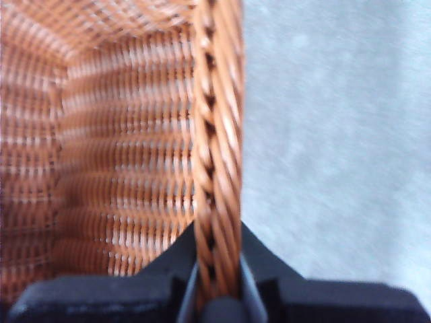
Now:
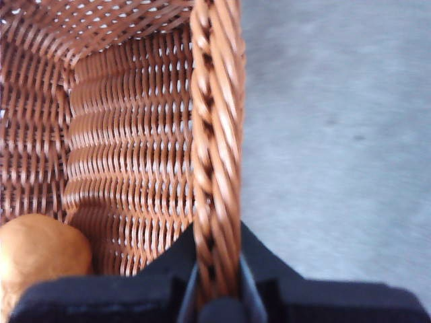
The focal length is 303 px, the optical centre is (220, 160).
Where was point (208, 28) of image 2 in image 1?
moved
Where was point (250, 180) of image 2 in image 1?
hidden
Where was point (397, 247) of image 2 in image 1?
[282, 191]
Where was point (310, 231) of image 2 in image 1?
hidden
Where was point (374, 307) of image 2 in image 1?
on the gripper
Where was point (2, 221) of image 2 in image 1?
out of view
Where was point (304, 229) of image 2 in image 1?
hidden
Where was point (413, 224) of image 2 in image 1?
[286, 166]
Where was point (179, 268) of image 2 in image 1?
on the gripper
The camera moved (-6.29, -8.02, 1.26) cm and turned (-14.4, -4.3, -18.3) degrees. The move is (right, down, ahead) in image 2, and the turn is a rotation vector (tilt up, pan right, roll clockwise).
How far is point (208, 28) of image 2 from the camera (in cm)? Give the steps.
In image 1: it moved, so can't triangulate
Depth ≈ 9.4 cm
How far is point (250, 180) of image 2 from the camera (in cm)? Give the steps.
In image 1: hidden, so can't triangulate
Depth ≈ 27.4 cm
